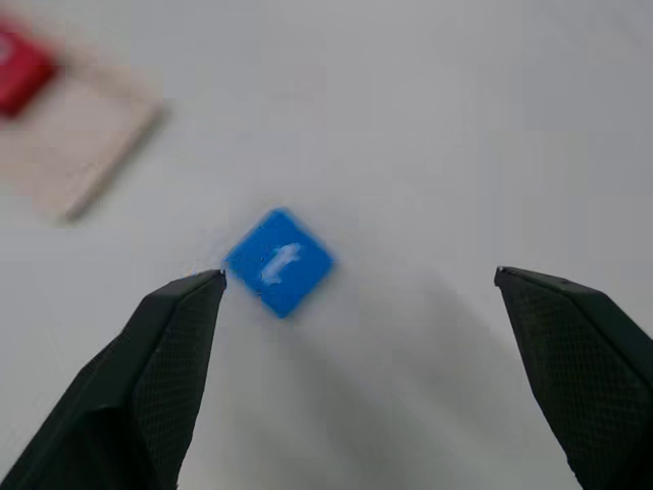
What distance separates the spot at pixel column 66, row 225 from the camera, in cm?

15 centimeters

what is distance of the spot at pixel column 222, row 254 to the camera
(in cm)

16 centimeters

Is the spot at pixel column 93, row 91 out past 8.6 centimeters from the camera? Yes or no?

yes

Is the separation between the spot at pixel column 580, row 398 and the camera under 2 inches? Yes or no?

no

